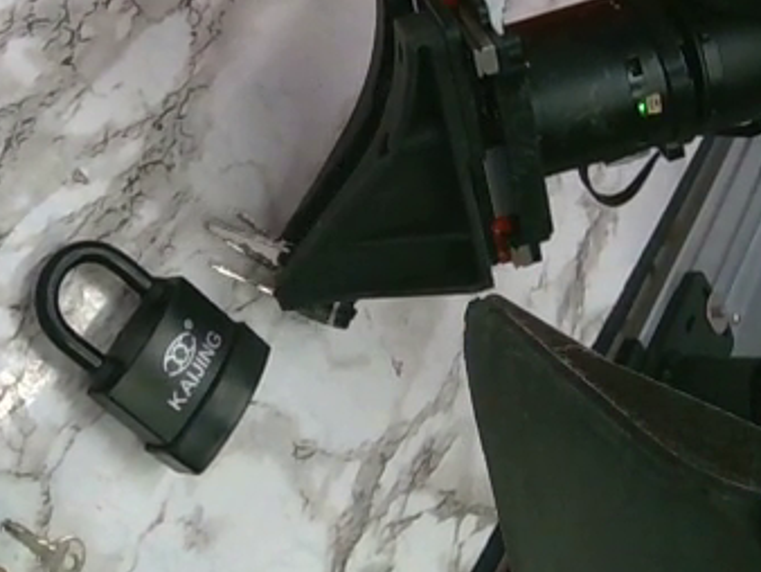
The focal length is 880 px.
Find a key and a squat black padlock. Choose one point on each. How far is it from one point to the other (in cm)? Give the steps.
Key: pixel (61, 555), depth ~ 30.1 cm
Squat black padlock: pixel (178, 374), depth ~ 30.8 cm
Offset across the image ~ 7.3 cm
Depth offset = 30.8 - 30.1 = 0.7 cm
Distance = sqrt(offset across the image**2 + depth offset**2) = sqrt(7.3**2 + 0.7**2) = 7.3 cm
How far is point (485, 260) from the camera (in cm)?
30.5
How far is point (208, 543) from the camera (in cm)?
33.9
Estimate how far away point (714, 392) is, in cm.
51.7
